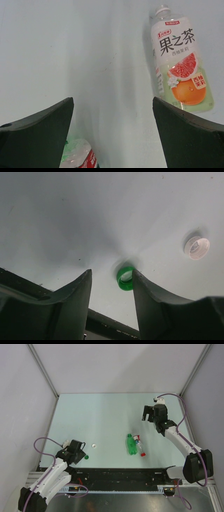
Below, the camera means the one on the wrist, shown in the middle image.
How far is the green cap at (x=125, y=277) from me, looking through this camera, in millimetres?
174 millimetres
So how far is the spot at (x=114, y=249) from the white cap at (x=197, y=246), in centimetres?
11.5 centimetres
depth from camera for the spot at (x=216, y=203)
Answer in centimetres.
16.2 centimetres
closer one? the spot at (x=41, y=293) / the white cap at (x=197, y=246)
the spot at (x=41, y=293)
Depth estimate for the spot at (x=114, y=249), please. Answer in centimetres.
15.5 centimetres
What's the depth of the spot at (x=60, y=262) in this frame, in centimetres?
14.6 centimetres
